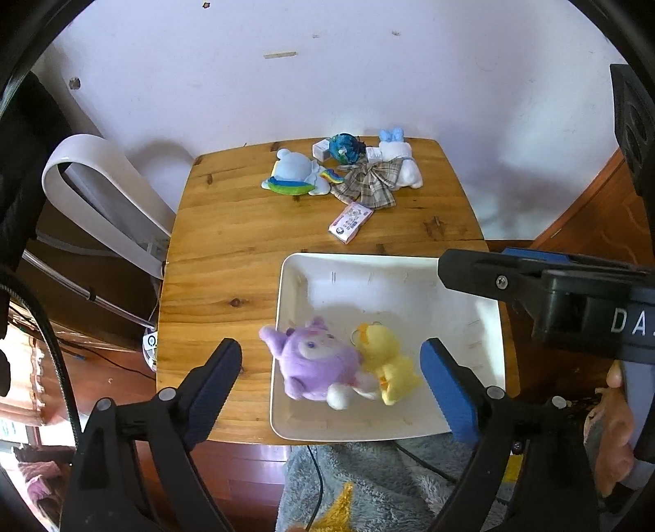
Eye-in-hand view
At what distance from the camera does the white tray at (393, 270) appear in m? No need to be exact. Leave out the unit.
0.35

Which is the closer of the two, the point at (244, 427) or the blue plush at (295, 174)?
point at (244, 427)

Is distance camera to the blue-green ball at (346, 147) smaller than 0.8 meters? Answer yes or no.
yes

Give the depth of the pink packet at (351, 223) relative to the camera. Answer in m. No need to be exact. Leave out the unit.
0.43

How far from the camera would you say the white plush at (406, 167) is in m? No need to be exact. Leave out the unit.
0.44

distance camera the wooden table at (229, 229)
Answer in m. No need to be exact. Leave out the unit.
0.44

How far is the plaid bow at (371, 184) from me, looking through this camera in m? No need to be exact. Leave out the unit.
0.46

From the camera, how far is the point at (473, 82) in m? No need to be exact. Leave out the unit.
0.38

